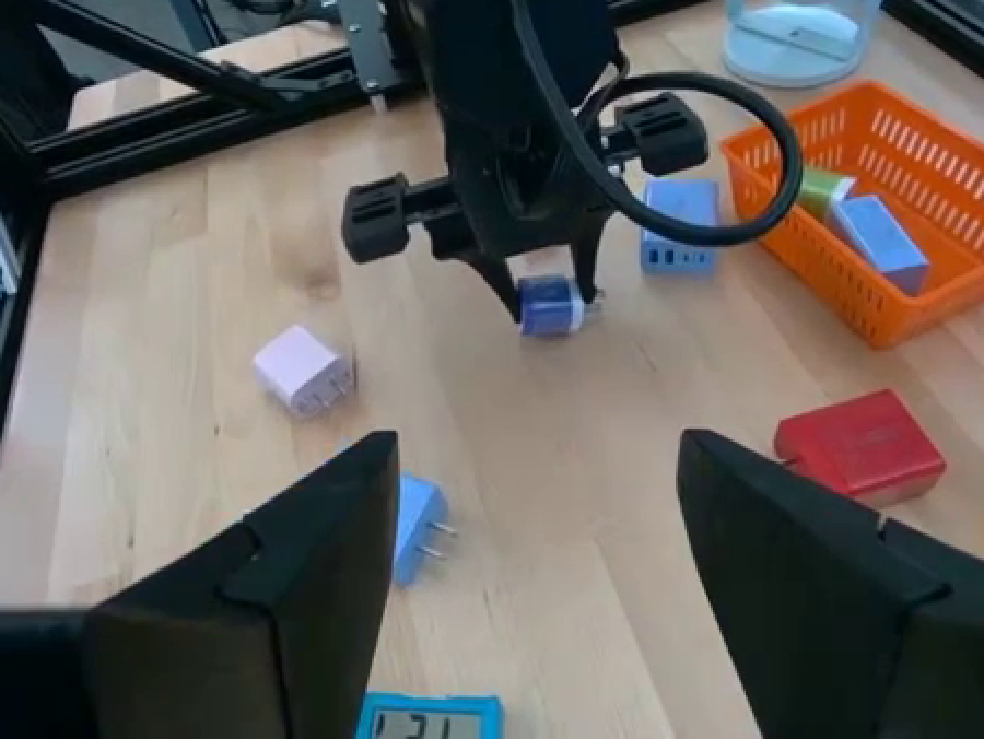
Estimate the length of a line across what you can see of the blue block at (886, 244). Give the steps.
Physical size ~ 5.9 cm
Opposite edges: (843, 201), (923, 281)
Size in the image = sqrt((923 - 843)**2 + (281 - 201)**2) = 113 px
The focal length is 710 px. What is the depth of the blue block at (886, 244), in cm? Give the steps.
Distance from the camera = focal length * physical size / size in the image = 710 * 5.9 / 113 = 37.1 cm
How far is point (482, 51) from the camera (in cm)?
23.4
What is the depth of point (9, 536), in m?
0.40
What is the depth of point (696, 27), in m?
0.61
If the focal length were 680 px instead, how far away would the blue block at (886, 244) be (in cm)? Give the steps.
Distance from the camera = focal length * physical size / size in the image = 680 * 5.9 / 113 = 35.5 cm
